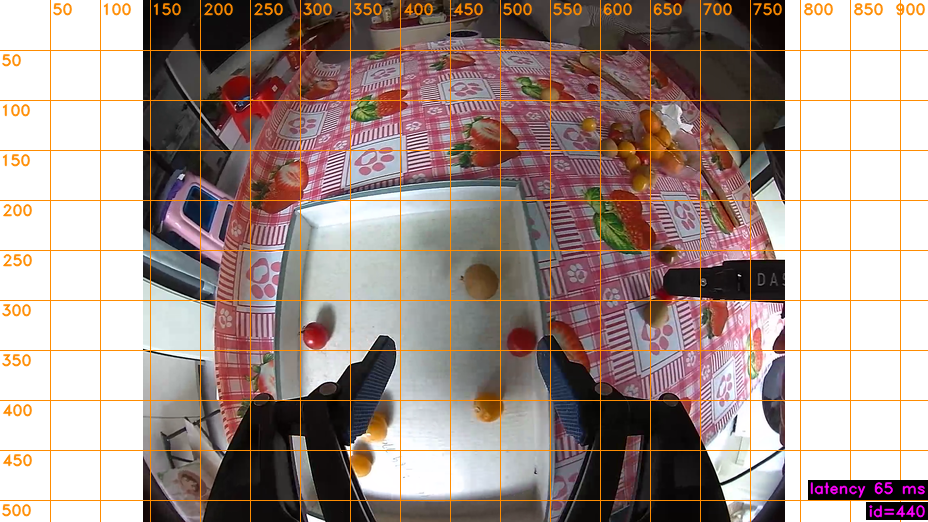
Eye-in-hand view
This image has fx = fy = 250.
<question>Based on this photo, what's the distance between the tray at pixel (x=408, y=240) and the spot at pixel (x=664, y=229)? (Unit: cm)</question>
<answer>My estimate is 28.3 cm.</answer>
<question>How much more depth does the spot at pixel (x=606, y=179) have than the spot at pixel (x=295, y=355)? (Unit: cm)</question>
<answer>6.4 cm more distance.</answer>
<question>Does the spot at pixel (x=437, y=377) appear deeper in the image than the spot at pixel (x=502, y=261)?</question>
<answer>no</answer>
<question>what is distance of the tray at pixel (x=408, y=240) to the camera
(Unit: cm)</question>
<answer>The depth is 20.9 cm.</answer>
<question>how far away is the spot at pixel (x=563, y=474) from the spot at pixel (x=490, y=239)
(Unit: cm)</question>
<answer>approx 22.0 cm</answer>
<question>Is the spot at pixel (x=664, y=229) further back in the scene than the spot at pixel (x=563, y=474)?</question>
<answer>yes</answer>
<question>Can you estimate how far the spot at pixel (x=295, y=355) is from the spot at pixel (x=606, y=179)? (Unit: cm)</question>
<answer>They're about 36.5 cm apart.</answer>
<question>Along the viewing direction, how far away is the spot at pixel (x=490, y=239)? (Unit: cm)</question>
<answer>The depth is 20.9 cm.</answer>
